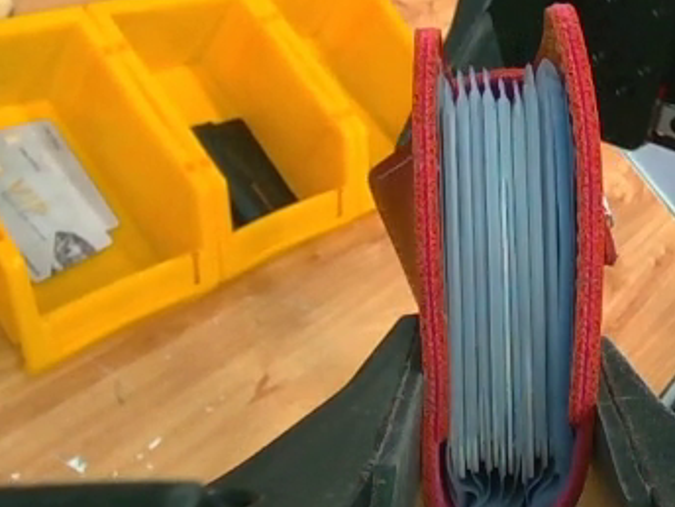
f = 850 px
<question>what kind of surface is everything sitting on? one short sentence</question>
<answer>it's a light brown wood-look tabletop.</answer>
<question>How far off is the grey-blue sleeves at [509, 262] from the yellow bin at [48, 323]? Use cm.</question>
<answer>around 39.7 cm</answer>
<question>Estimate how far from the lens point [348, 490] is. Use cm.</question>
<answer>around 8.0 cm</answer>
<question>Which sits closer to the camera, the grey-blue sleeves at [509, 262] or the pale credit card at [38, 195], in this frame?</question>
<answer>the grey-blue sleeves</answer>
<question>Now determine: the yellow bin at [48, 323] or point [640, 478], which is farther from the camera?</question>
<answer>the yellow bin at [48, 323]</answer>
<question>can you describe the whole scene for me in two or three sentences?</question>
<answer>a black gripper is holding a red-edged card holder upright, with its many thin blue-grey sleeves facing the camera. behind it on the left is a row of yellow plastic bins, one with pale cards in it and another with something dark and card-like. there are a few little white specks scattered on the table.</answer>
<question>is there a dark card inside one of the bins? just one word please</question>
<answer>yes</answer>
